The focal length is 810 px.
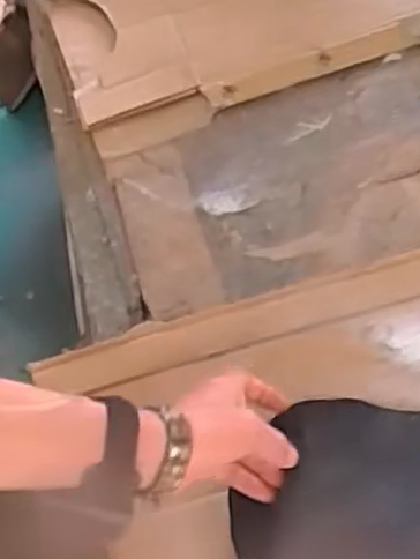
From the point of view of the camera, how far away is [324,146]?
32.60 inches

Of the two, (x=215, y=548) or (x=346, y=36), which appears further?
(x=346, y=36)

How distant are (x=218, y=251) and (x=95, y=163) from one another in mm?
169

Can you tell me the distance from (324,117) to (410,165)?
10.3 cm

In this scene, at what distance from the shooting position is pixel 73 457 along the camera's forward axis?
0.488 m

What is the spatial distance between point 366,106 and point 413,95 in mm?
52

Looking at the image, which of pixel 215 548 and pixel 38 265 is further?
pixel 38 265

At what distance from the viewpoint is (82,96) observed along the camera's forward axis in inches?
34.82

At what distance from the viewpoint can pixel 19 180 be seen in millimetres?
1800

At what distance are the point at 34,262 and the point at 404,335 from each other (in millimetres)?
1098

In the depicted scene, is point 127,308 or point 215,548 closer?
point 215,548

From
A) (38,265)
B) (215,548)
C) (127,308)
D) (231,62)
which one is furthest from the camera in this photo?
(38,265)

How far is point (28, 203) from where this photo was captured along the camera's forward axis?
175.7cm

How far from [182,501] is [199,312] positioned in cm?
17.3

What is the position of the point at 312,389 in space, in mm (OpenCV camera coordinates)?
(91, 98, 711)

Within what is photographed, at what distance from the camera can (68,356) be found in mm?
740

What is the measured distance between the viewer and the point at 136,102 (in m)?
0.870

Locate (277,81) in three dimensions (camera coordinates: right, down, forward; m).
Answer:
(0.071, -0.204, 0.861)

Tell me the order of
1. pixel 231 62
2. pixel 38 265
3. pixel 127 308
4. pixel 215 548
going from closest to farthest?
pixel 215 548, pixel 127 308, pixel 231 62, pixel 38 265

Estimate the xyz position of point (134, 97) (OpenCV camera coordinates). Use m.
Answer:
(-0.078, -0.188, 0.872)

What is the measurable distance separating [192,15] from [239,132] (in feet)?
0.503

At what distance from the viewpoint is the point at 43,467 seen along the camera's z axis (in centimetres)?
48.1

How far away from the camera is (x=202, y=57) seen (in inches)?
34.45
